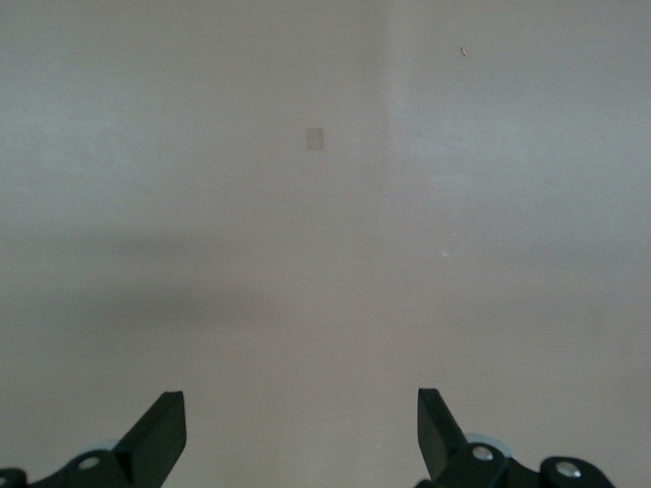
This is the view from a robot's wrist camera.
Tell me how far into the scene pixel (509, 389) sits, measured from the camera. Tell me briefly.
From the viewpoint of this photo, pixel (509, 389) is 0.61 m away.
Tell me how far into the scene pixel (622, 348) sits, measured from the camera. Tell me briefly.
From the viewpoint of this photo, pixel (622, 348) is 0.61 m away.
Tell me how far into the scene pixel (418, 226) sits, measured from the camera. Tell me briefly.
From the viewpoint of this photo, pixel (418, 226) is 0.56 m away.
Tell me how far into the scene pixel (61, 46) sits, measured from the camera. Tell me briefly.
From the viewpoint of this photo, pixel (61, 46) is 0.50 m away.
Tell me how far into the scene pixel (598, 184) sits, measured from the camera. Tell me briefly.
From the viewpoint of this photo, pixel (598, 184) is 0.57 m away.
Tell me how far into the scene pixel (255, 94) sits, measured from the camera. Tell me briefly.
From the viewpoint of this photo, pixel (255, 94) is 0.52 m away.
